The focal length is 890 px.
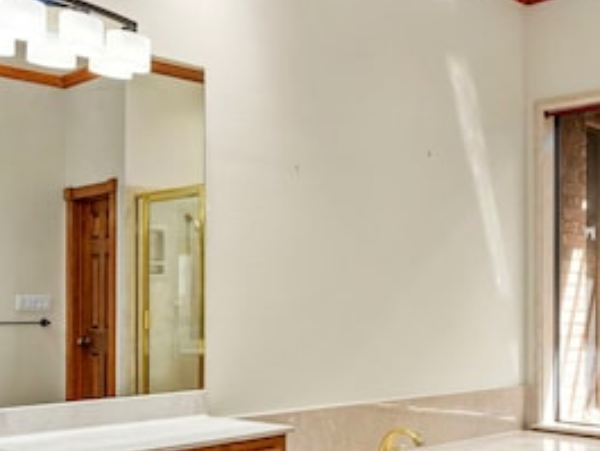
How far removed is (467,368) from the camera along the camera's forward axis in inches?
162

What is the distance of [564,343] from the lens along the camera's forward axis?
14.4ft

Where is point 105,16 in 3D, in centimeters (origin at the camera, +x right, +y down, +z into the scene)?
(-59, -64, 300)

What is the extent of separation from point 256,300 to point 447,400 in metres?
1.14

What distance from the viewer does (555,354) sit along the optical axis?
4.39 meters

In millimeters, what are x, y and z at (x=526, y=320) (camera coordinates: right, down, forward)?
(1154, 482, 4408)

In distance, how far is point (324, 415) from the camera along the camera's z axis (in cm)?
353

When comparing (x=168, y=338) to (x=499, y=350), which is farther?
(x=499, y=350)

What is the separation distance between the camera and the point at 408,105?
3972 millimetres

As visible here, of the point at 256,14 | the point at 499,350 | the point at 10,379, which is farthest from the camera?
the point at 499,350

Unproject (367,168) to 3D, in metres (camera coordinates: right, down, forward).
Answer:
(0.29, -0.24, 3.79)

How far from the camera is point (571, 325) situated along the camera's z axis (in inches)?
172

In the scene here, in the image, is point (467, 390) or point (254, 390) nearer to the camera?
point (254, 390)

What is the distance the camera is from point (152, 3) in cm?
322

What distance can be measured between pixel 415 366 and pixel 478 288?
56cm

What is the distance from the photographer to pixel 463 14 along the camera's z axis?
4.23m

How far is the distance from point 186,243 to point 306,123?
73 centimetres

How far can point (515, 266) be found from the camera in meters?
4.39

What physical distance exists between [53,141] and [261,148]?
75 centimetres

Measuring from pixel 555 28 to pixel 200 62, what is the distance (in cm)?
199

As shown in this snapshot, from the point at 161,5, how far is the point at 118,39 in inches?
12.7

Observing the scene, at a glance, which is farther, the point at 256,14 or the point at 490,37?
the point at 490,37

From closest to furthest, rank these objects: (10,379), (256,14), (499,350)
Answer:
(10,379) < (256,14) < (499,350)
